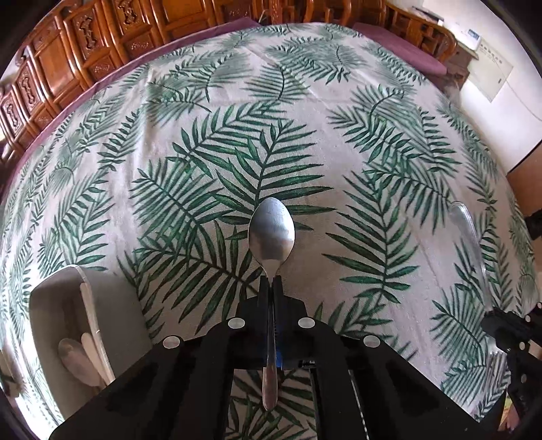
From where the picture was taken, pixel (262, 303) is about 3.8 inches away.
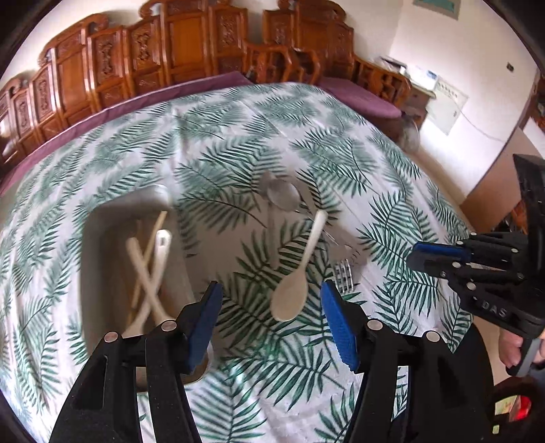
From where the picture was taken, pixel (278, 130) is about 15.6 inches away.
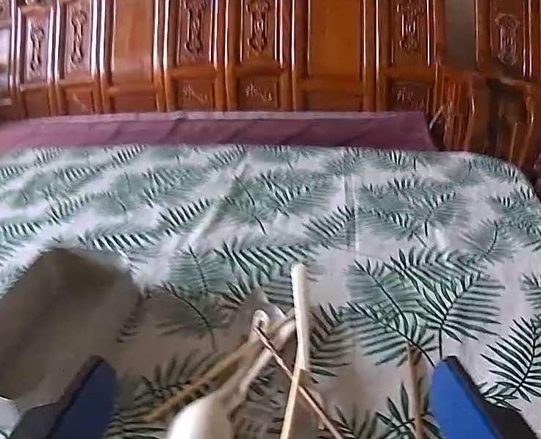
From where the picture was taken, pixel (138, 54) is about 59.2 inches away.
